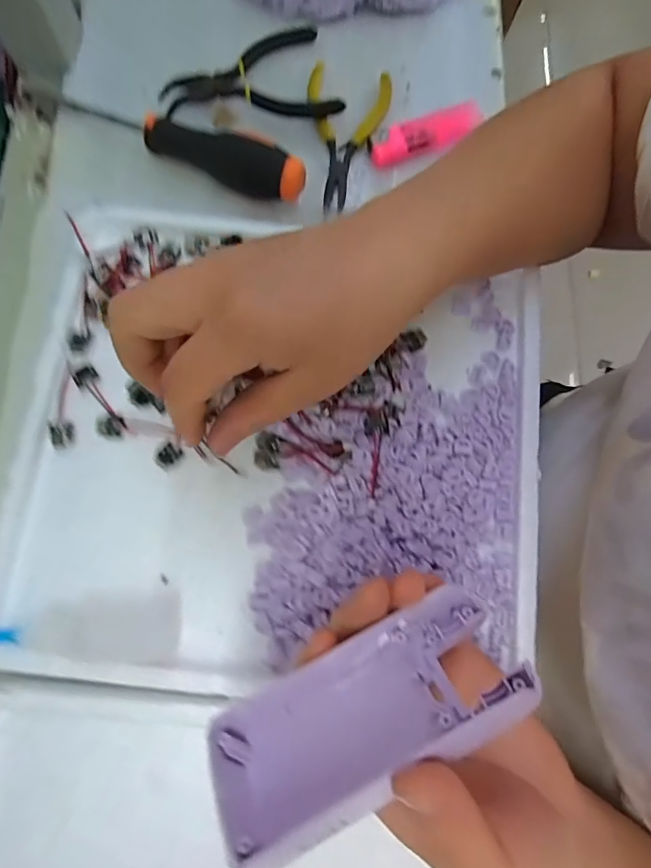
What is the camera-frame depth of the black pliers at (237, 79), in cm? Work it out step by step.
Edges: (158, 99), (317, 36)
Actual size across the view ≈ 11.2 cm
Size in pixels = √((317 − 158)² + (99 − 36)²) = 171 px
Focal length ≈ 460 px
Distance from the camera = focal length × actual size ÷ size in pixels = 460 × 11.2 ÷ 171 = 30.1 cm
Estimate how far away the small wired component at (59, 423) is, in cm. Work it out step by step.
Edges: (64, 367), (69, 445)
Actual size across the view ≈ 4.2 cm
Size in pixels = √((69 − 64)² + (445 − 367)²) = 78 px
Distance from the camera = focal length × actual size ÷ size in pixels = 460 × 4.2 ÷ 78 = 24.8 cm
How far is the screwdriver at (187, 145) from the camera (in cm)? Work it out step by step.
Edges: (61, 97), (288, 202)
Actual size across the view ≈ 15.6 cm
Size in pixels = √((288 − 61)² + (202 − 97)²) = 250 px
Distance from the camera = focal length × actual size ÷ size in pixels = 460 × 15.6 ÷ 250 = 28.7 cm
